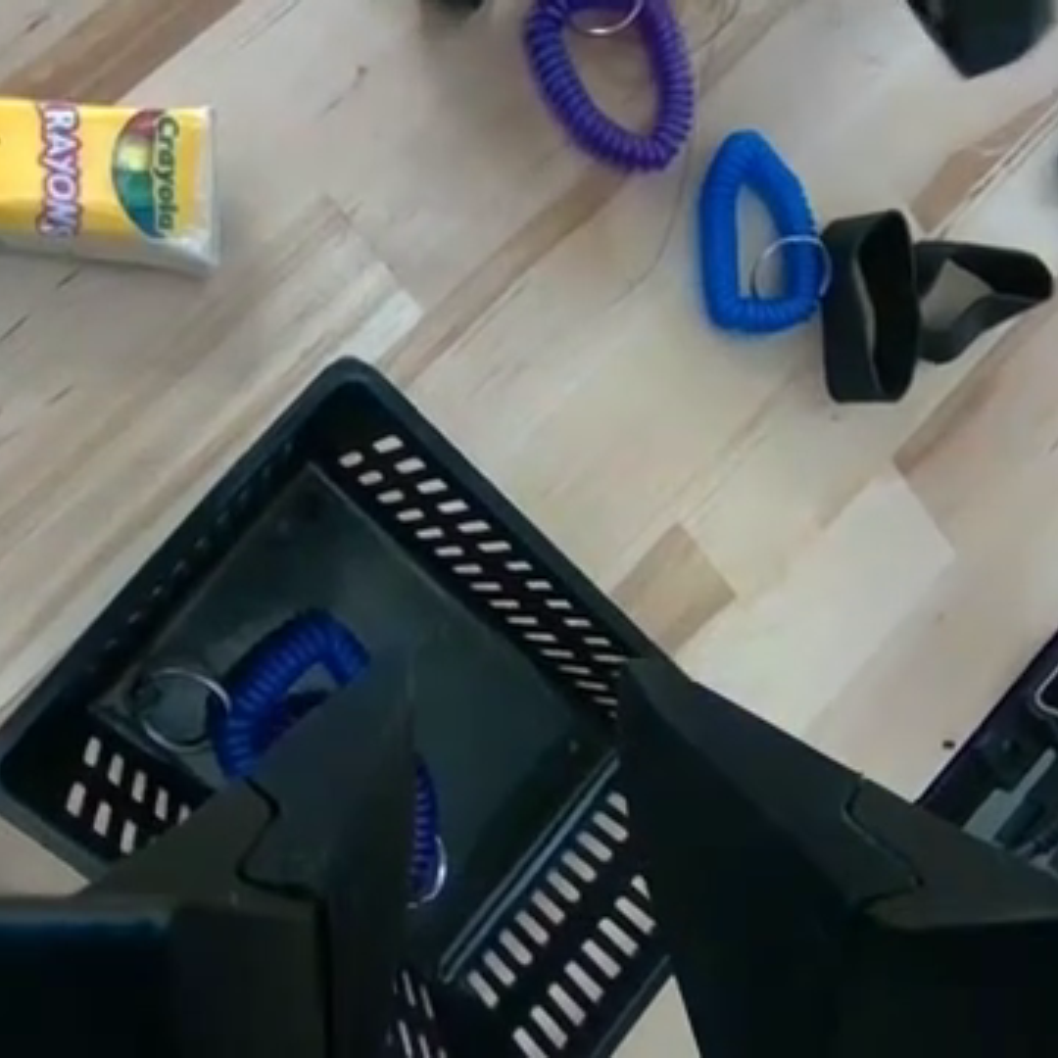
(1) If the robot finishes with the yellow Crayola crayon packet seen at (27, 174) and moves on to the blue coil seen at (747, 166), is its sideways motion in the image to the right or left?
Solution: Right
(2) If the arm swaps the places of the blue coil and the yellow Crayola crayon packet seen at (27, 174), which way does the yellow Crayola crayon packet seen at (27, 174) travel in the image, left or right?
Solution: Right
